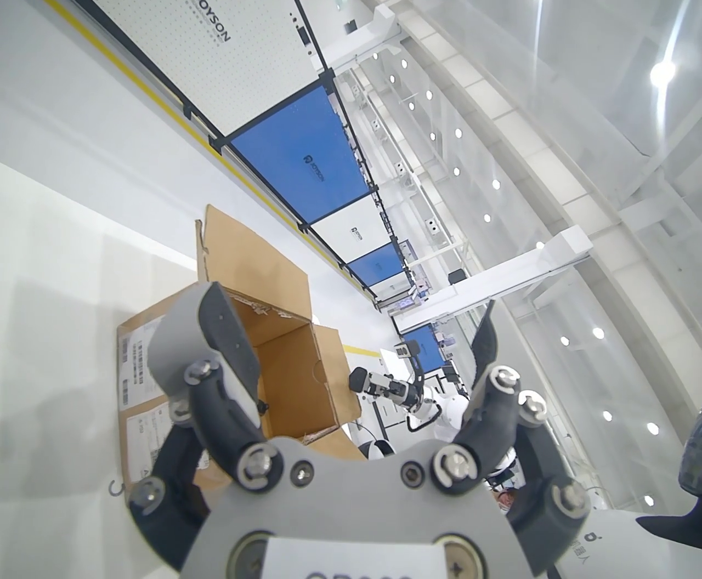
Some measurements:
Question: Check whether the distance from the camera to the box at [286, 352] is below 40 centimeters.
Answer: No

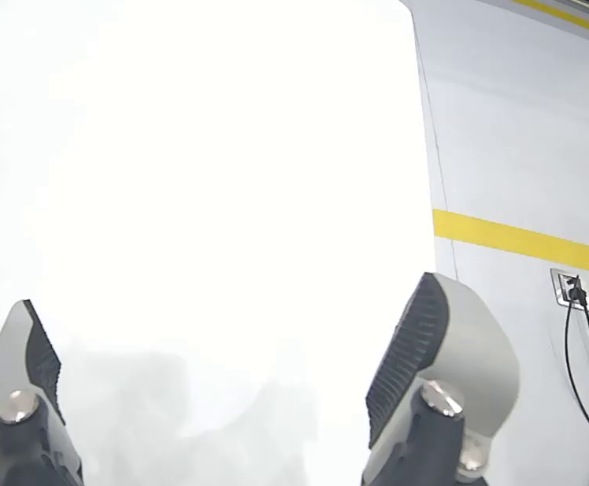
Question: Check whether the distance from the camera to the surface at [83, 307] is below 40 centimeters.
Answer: Yes

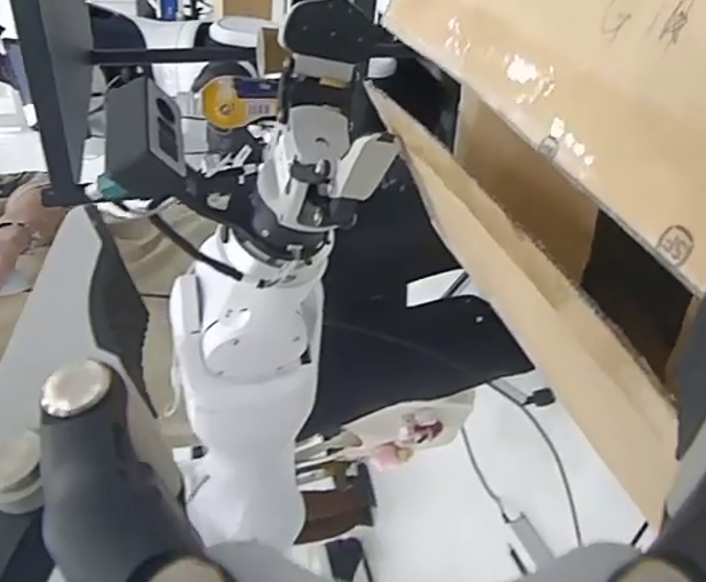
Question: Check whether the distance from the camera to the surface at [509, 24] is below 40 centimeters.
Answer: Yes

